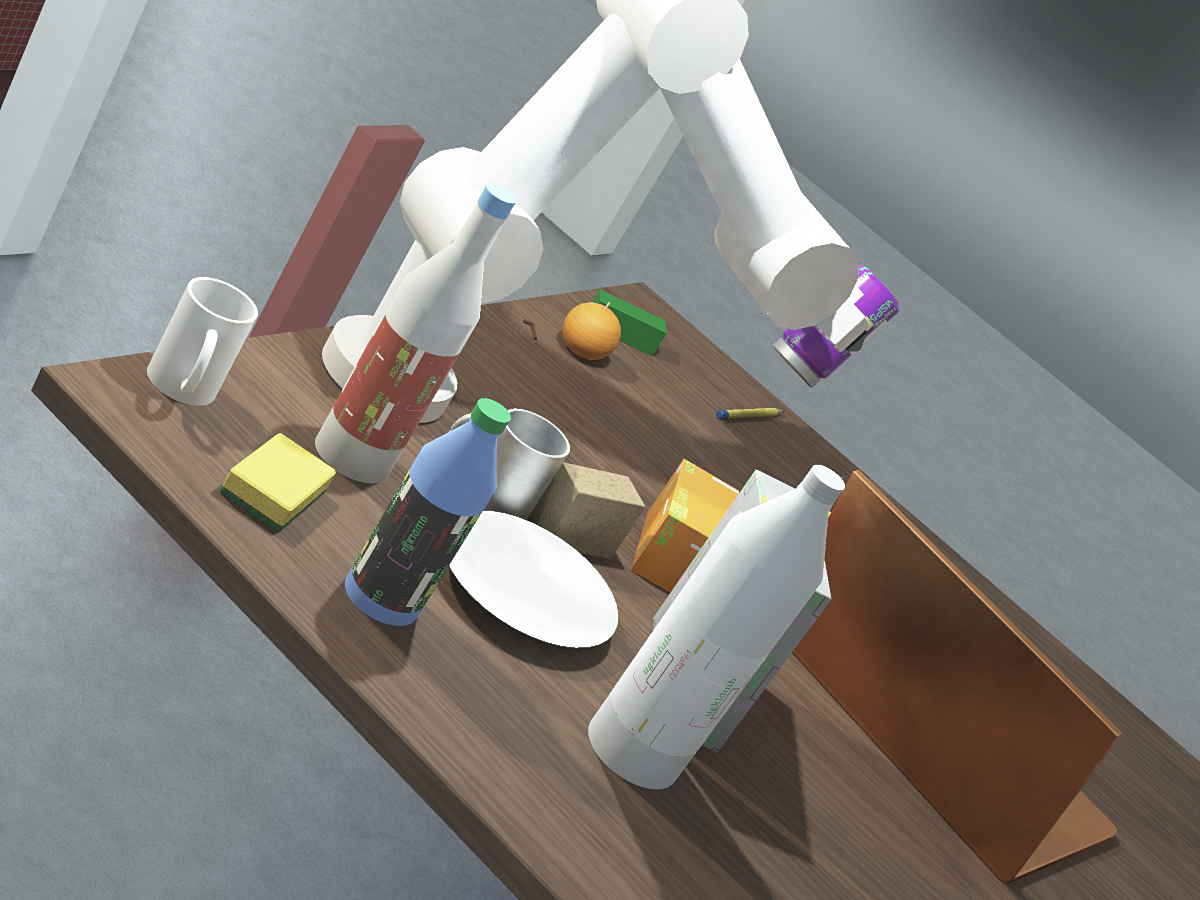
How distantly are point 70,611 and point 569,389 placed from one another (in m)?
1.14

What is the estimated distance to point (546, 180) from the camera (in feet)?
5.84

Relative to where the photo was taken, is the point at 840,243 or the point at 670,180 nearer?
the point at 840,243

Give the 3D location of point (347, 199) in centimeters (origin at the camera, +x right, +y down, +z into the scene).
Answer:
(-46.8, -46.4, 351.9)

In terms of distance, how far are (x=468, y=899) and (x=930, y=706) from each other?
1247mm

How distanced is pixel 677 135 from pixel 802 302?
3171 millimetres

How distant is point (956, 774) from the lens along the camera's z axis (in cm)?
176.9

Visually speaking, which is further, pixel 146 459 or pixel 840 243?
pixel 840 243

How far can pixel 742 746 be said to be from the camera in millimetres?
1717

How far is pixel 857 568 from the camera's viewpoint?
1.81 m

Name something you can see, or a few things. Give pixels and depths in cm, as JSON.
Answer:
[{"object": "box", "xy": [588, 509], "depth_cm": 180.7}, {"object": "mug", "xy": [524, 461], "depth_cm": 177.2}]

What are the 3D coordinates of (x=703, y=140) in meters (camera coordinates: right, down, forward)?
(0.098, -0.293, 1.797)

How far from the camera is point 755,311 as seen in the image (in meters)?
5.38

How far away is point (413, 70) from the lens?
5.52 metres

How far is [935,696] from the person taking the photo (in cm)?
176.7

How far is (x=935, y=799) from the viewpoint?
5.894 ft

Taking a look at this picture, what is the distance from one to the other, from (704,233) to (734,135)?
391.2 centimetres

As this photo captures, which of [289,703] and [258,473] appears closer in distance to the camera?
[258,473]
